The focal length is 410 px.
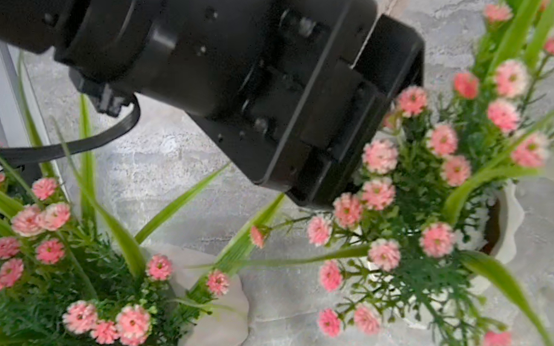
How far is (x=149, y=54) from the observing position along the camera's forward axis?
11.7 cm

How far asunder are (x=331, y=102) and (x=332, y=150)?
0.013m

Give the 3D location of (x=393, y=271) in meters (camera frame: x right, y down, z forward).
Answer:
(0.040, 0.032, 0.133)

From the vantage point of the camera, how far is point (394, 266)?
0.130m

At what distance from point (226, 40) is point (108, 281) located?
0.105 meters

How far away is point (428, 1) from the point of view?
0.949 ft

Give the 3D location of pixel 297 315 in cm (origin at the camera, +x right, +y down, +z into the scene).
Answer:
(1.4, 9.0, 26.2)

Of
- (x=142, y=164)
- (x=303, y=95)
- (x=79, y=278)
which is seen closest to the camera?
(x=303, y=95)

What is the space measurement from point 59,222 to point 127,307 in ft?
0.130

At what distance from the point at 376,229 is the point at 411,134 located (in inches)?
1.25

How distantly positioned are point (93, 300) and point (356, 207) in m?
0.104

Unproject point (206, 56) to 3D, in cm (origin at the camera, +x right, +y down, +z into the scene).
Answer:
(-1.9, -2.9, 12.3)

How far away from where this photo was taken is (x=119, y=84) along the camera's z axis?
0.125 m

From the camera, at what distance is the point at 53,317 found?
0.534 ft

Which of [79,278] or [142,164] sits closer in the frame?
[79,278]

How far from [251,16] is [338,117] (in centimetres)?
3.7

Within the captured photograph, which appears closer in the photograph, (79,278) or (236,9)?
(236,9)

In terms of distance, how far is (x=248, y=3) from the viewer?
12.7cm

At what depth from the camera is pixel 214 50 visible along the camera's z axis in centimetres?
12.3

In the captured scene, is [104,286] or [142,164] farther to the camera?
[142,164]

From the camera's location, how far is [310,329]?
257mm

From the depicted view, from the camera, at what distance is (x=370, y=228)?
0.433ft

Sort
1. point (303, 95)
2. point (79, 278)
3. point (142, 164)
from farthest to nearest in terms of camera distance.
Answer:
point (142, 164) → point (79, 278) → point (303, 95)
